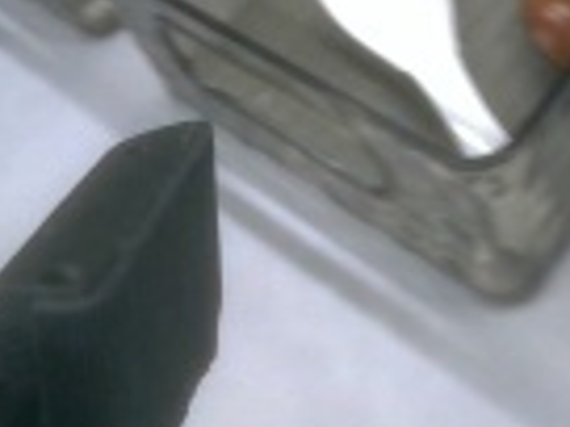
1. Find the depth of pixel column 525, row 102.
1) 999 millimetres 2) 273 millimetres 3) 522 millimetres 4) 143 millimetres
2
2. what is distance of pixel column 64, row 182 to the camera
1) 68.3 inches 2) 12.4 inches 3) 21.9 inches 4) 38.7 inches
2
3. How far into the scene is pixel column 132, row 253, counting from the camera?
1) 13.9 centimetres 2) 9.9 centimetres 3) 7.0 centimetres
3
